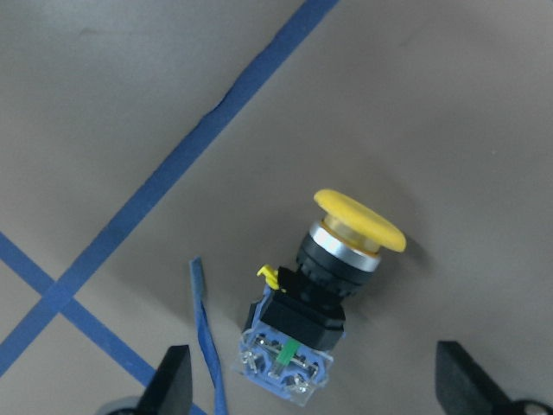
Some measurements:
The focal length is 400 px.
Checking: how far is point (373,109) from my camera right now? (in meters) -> 0.168 m
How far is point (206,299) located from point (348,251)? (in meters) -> 0.074 m
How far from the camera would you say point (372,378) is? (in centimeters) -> 18.4 cm
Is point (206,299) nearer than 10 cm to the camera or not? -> no
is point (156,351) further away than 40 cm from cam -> no
